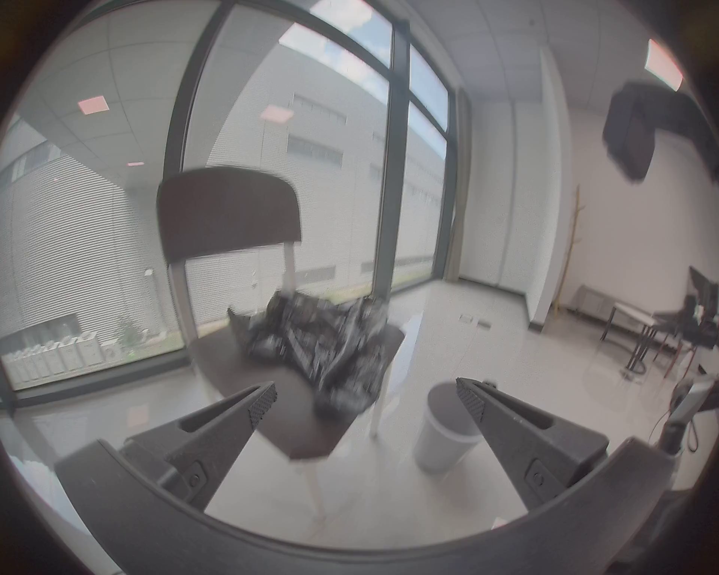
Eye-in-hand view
distance camera the point at <428, 373>
I need it in cm. Answer in a sentence. Seen from the camera, the point at <428, 373> lies at a depth of 96 centimeters.
The point at <343, 190> is how far from the camera in cm? Answer in a sentence. The point at <343, 190> sits 130 centimeters from the camera.
Work out how far the point at <472, 234> is from the camera's viewpoint. I need it in cm. Answer in a sentence. Measured from the camera, the point at <472, 234> is 262 centimeters away.
How much farther into the scene does the point at <442, 199> lie than the point at <263, 345> in cm? Answer in a sentence. Relative to the point at <263, 345>, the point at <442, 199> is further back by 227 centimeters.
